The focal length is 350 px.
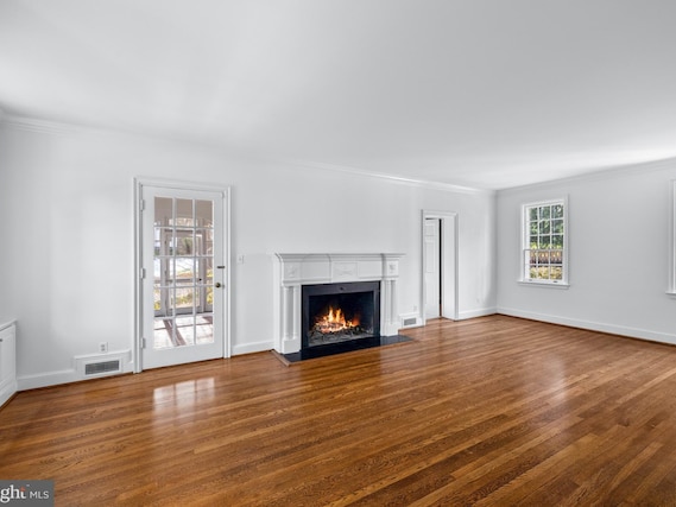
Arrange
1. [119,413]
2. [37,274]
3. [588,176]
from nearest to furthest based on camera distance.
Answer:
[119,413], [37,274], [588,176]

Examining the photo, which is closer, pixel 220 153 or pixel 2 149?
pixel 2 149

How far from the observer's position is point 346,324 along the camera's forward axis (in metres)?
5.39

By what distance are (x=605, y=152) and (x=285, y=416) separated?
4824 millimetres

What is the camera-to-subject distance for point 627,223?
16.7ft

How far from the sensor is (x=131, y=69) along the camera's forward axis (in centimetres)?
247

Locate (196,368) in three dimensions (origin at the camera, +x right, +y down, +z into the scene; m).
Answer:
(-1.59, 1.30, 4.01)

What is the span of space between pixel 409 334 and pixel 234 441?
141 inches

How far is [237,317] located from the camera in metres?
4.46

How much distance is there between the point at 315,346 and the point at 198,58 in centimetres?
363

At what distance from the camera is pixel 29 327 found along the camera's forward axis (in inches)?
136

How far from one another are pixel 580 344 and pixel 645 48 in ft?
13.1

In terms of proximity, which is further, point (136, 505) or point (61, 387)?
point (61, 387)

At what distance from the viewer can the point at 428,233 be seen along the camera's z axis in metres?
6.67

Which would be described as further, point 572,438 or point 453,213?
point 453,213

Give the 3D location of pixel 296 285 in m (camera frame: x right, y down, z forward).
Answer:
(-0.54, 0.42, 4.62)

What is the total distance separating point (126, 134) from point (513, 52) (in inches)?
148

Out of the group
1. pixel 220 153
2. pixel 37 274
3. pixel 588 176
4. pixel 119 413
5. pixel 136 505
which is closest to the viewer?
pixel 136 505

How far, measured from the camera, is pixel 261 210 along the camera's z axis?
4603mm

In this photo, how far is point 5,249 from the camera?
337cm

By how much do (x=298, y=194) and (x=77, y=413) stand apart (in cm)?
329

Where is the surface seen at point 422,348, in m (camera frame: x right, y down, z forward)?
(1.16, 1.30, 4.74)

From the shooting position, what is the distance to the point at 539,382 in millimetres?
3410
